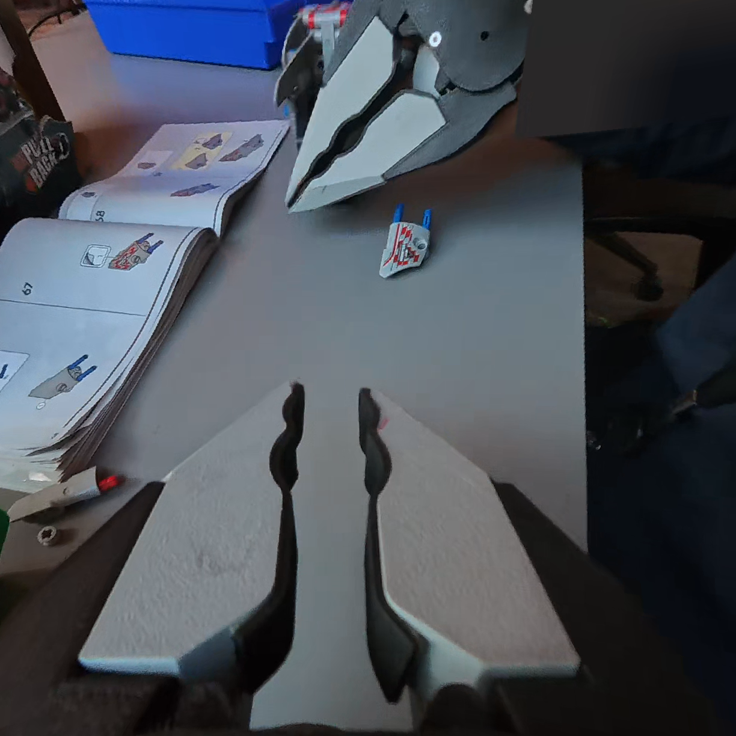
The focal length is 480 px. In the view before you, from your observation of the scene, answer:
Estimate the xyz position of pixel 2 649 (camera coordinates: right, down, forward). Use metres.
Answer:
(-0.049, 0.038, 0.057)

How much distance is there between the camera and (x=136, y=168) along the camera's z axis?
42.1 cm

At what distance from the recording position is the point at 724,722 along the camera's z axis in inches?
7.18

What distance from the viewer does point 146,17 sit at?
59.3 cm

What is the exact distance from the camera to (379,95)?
0.277 meters

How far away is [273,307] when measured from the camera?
28.3 centimetres

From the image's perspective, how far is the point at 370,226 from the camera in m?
0.337

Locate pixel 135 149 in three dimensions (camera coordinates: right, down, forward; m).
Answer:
(-0.211, -0.191, 0.451)

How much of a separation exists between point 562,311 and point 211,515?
0.762 feet

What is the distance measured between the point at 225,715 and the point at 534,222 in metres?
0.328

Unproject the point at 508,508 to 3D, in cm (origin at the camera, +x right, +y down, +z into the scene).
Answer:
(2.5, 2.6, 8.8)

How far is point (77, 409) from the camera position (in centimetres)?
22.4

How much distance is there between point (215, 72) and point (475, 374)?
52.4 centimetres

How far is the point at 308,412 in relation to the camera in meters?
0.226

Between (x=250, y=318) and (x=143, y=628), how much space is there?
8.97 inches

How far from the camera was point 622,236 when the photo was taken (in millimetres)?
1679
